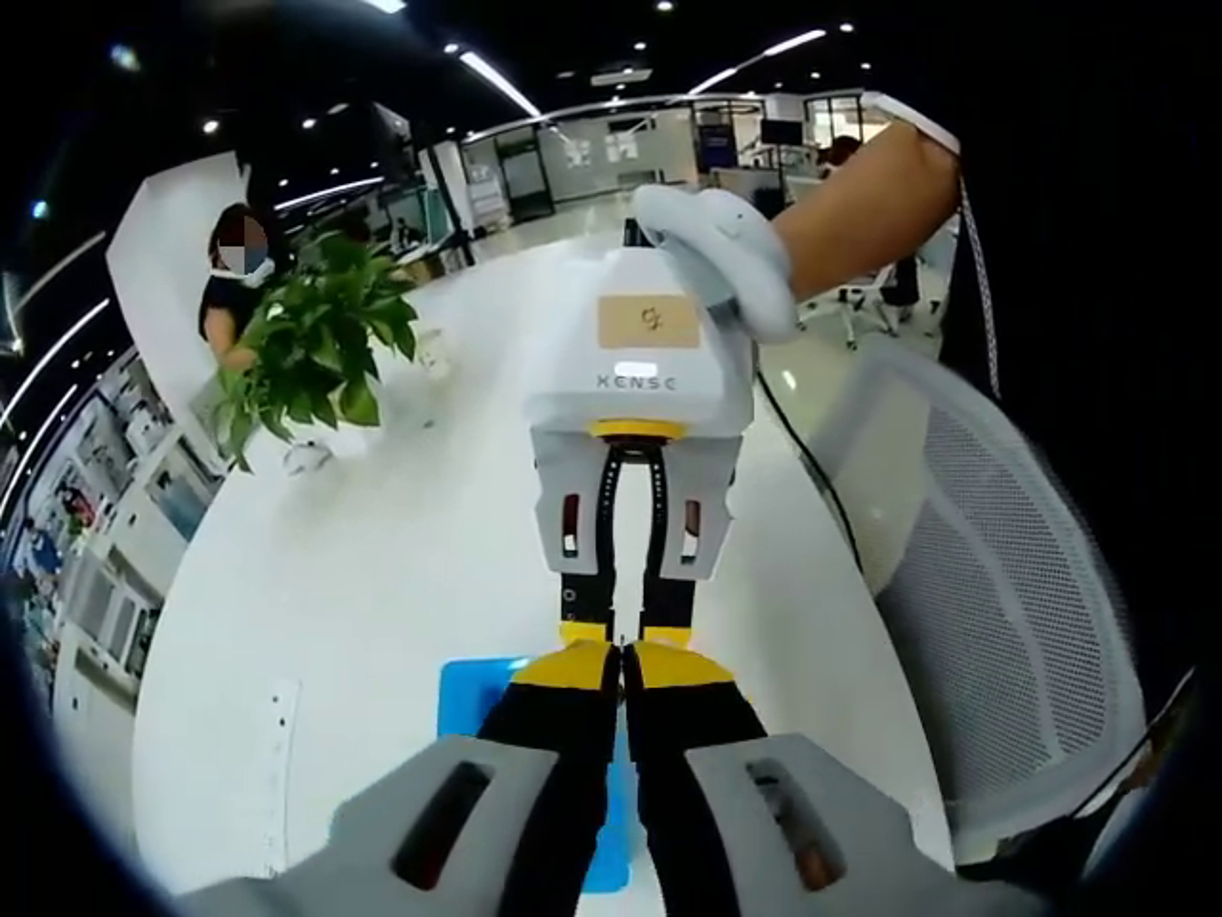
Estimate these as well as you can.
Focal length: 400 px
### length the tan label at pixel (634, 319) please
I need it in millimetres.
Roughly 24 millimetres.

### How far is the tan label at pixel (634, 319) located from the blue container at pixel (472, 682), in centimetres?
Roughly 28.7 centimetres.

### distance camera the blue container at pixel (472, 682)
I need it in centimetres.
Roughly 26.0 centimetres.

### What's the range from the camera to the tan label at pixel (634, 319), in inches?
Roughly 3.8 inches.

